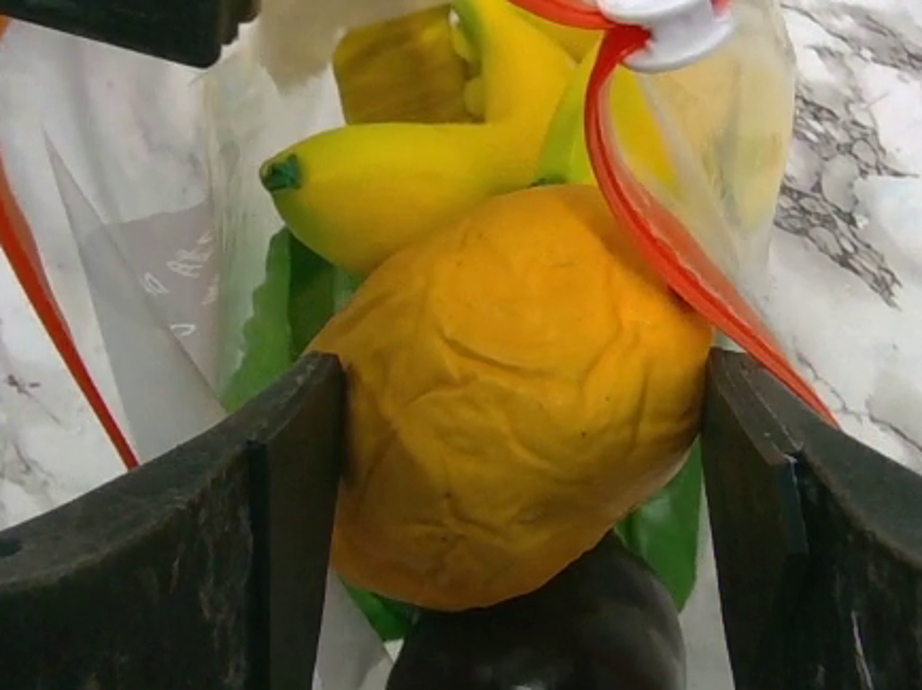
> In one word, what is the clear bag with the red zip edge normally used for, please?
Storage
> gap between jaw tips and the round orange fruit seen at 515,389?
~23 millimeters
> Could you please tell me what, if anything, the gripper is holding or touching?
The gripper's jaws are on either side of a wrinkled, round orange fruit, which they appear to be gripping.
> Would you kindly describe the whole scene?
A clear zip bag with a red edge and a white slider sits open on a white and grey marble-patterned surface. In and around it are yellow banana-like items, a wrinkled orange fruit, something green and a dark rounded object. Black gripper jaws reach in from the lower corners.
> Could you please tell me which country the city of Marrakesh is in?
Marrakesh is in Morocco.
